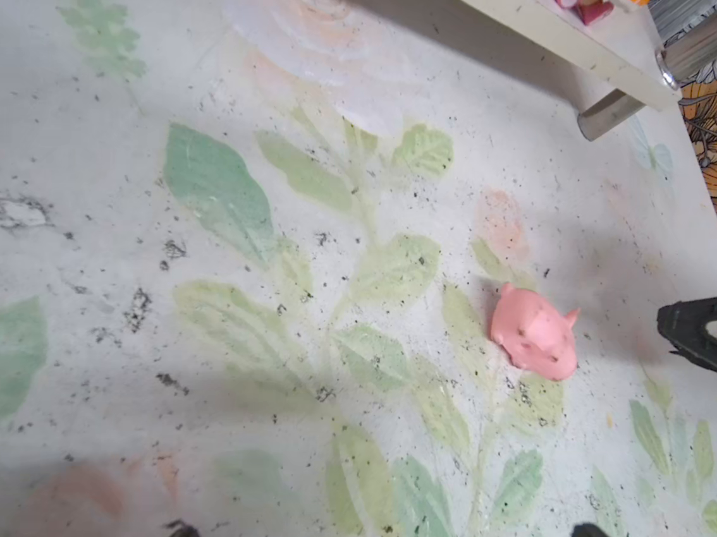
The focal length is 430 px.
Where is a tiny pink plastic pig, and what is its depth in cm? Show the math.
Position in the image: (528, 328)
Edges: (493, 317), (574, 347)
Apparent span = √((574 - 493)² + (347 - 317)²) = 86 px
Real span ≈ 4.4 cm
Distance = focal length × real span / apparent span = 430 × 4.4 / 86 = 22.0 cm
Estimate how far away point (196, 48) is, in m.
0.162
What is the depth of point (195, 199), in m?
0.145
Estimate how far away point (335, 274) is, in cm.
17.0
